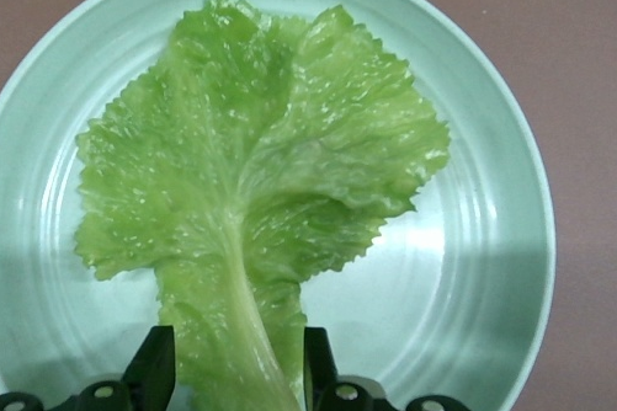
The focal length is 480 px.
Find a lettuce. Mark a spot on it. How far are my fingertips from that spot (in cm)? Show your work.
Where the fingertips would meet: pixel (237, 370), depth ≈ 16.4 cm
Lettuce: pixel (250, 198), depth ≈ 15.8 cm
Forward = object depth - fingertip depth = 15.8 - 16.4 = -0.6 cm
Right of the fingertips ≈ 0.5 cm
Down from the fingertips ≈ -5.9 cm
Straight-line distance = √(forward² + right² + down²) = √((-0.6)² + 0.5² + (-5.9)²) = 6.0 cm
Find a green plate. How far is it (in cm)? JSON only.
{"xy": [485, 259], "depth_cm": 18.0}
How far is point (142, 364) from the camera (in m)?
0.133
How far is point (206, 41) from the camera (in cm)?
17.4
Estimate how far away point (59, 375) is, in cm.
15.1
